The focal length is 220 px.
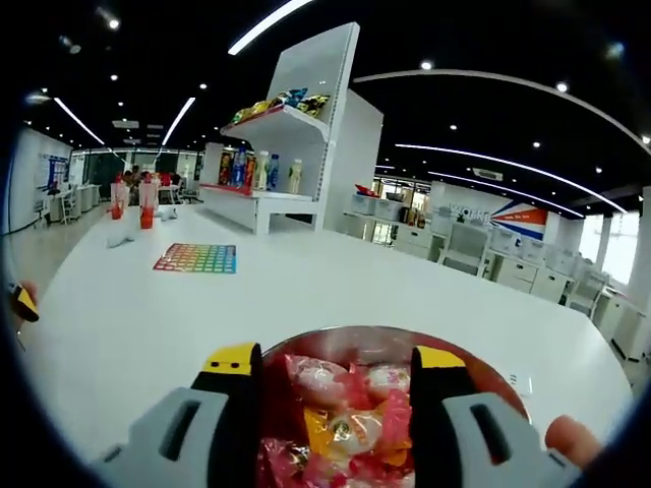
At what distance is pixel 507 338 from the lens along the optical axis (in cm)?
30.3

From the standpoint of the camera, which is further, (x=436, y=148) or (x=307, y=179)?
(x=436, y=148)

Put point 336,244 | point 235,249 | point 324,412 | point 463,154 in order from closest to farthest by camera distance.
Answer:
point 324,412 < point 235,249 < point 336,244 < point 463,154

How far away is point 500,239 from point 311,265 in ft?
6.298

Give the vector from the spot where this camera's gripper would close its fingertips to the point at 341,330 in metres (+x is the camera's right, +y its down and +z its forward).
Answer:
(-0.006, 0.019, 0.047)

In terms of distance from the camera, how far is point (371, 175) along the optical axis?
11.061 feet

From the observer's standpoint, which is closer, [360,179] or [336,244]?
[336,244]

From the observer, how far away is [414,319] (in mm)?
369

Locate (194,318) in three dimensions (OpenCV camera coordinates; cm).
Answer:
(-21.0, 11.1, 25.9)

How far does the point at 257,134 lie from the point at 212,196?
1.469ft

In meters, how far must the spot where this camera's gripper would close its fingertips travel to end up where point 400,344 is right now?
0.079

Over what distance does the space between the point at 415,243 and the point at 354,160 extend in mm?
1559

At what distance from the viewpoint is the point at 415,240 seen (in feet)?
6.982

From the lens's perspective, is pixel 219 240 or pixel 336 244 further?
pixel 336 244

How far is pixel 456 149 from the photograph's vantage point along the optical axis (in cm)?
405.3

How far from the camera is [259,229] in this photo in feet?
2.621

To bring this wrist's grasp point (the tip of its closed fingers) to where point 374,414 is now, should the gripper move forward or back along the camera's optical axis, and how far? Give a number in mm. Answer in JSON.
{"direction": "back", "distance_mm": 19}

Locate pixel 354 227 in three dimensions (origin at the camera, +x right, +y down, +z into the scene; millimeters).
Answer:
(303, -273, 3263)

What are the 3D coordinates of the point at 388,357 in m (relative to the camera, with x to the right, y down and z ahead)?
(0.049, 0.104, 0.175)

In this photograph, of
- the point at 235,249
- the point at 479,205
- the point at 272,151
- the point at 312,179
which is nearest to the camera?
the point at 235,249

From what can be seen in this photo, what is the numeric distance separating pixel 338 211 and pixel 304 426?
112.35 inches

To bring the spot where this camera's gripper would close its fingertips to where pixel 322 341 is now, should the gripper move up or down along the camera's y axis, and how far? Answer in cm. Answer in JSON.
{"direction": "down", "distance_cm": 2.4}

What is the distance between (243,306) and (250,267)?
0.174 meters

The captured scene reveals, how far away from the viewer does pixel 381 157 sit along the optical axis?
17.263 ft

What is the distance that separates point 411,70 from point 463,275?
8.699 ft

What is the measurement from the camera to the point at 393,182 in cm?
554.3

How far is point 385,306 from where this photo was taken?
1.348 feet
